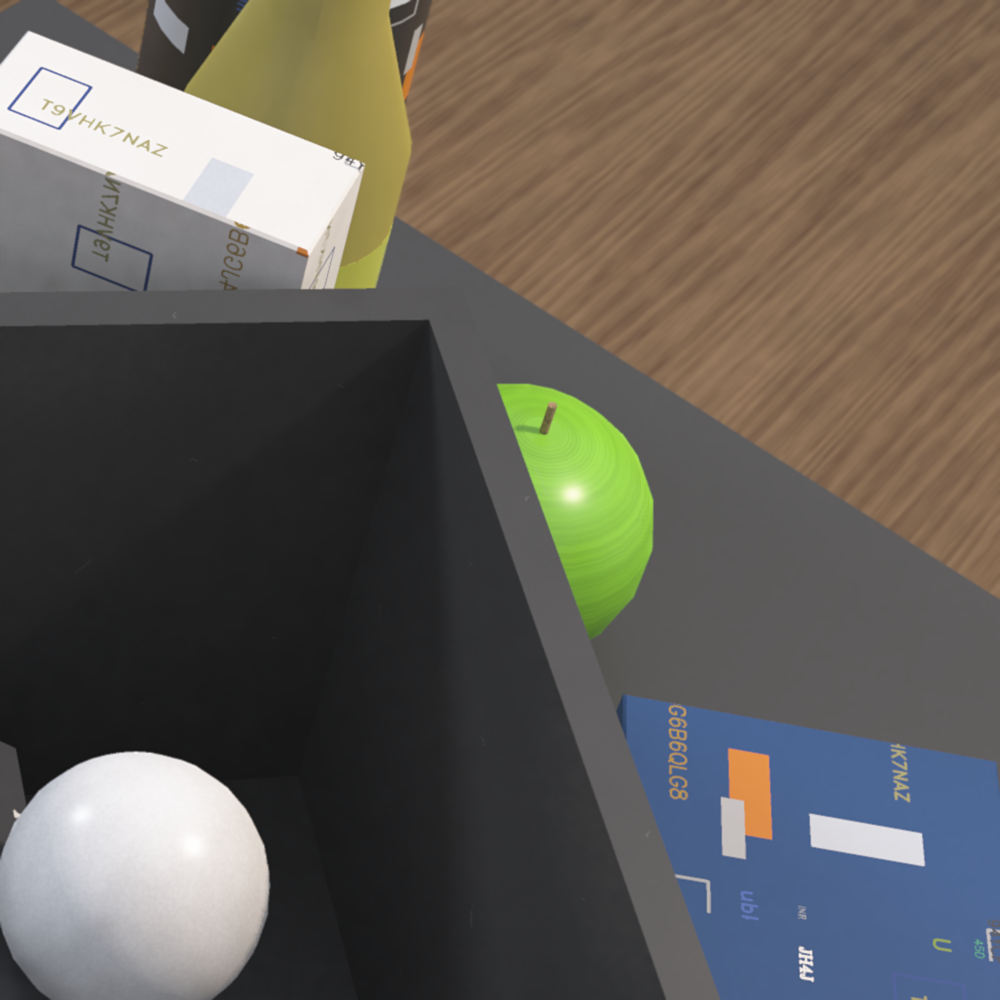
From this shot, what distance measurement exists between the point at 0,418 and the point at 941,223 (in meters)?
2.04

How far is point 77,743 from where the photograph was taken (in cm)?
70.8

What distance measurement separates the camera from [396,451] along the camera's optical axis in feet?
2.14

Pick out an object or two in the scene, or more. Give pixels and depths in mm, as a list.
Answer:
- ball [133,883]: 560 mm

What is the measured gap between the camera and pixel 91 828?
56.4cm

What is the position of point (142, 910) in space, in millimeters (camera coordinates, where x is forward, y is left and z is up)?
(559, 72, -82)

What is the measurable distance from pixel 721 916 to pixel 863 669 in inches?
6.82

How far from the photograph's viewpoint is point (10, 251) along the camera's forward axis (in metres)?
0.65

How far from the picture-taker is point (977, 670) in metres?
0.83

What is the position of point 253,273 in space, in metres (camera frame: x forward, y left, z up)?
(0.629, 0.055, 0.051)

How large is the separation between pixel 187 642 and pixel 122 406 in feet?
0.29

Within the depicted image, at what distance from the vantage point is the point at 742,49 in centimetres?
268.9

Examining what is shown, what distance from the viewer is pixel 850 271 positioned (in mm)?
2491

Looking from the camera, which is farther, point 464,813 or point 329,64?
point 329,64

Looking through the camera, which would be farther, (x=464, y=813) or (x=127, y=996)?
(x=464, y=813)

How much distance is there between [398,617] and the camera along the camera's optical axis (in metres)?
0.66

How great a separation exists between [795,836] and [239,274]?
0.643ft

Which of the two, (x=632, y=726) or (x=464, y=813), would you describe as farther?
(x=632, y=726)
